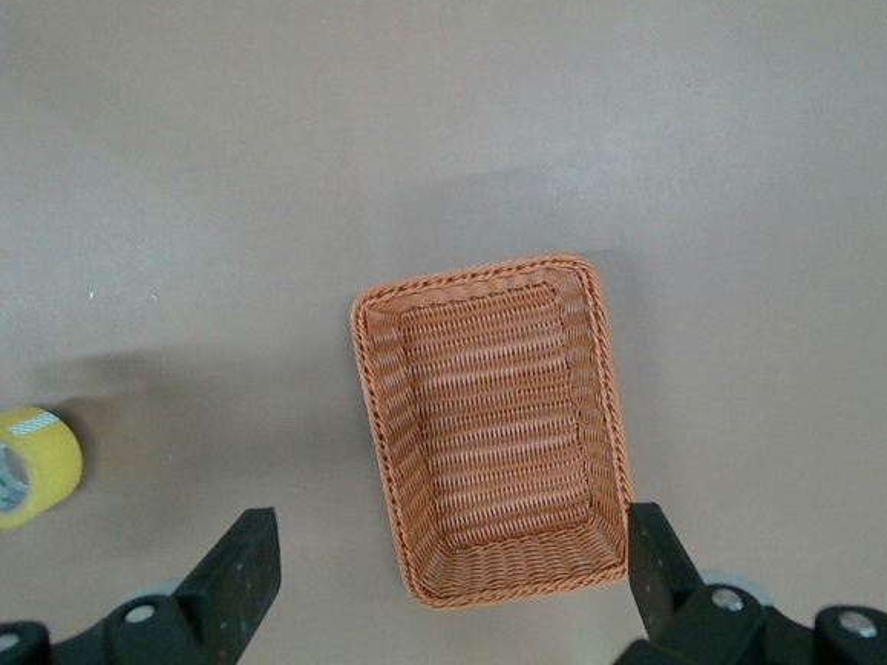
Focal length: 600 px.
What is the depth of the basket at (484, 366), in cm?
59.1
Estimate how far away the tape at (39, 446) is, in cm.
61.2
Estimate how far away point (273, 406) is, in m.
0.648
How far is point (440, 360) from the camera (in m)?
0.632
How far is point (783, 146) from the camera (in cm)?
59.7
